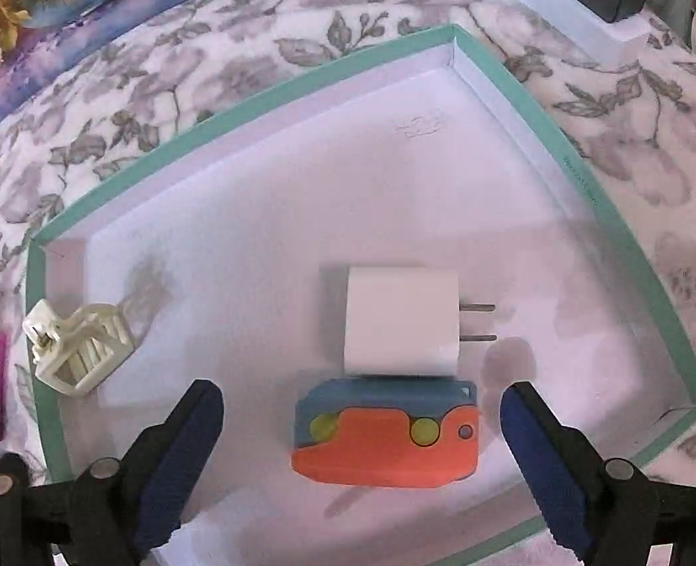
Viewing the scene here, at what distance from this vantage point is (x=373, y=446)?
141 mm

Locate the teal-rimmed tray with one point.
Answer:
(584,183)

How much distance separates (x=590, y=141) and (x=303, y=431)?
0.206 meters

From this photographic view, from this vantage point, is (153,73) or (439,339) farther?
(153,73)

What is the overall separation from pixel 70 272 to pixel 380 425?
0.215 metres

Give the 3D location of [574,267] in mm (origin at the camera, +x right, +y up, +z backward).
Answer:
(104, 7, -168)

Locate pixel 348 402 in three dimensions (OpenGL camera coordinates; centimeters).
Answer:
(0.0, -4.5, -14.9)

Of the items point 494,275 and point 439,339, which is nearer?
point 439,339

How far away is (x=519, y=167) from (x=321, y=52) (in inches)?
5.93

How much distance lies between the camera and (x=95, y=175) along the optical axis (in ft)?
0.804

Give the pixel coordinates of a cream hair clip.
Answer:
(79, 349)

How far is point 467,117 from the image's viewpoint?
20.4cm

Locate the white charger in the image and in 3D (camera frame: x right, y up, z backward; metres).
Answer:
(398, 323), at (0.018, -0.015, -0.148)

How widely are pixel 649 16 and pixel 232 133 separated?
342 mm

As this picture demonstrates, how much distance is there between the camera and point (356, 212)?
0.196 meters

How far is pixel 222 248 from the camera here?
0.204 metres

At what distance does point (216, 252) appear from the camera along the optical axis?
0.204 metres

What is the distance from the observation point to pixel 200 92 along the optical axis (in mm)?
250

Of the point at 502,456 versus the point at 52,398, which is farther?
the point at 52,398

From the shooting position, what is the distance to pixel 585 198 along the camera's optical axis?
16.1 cm
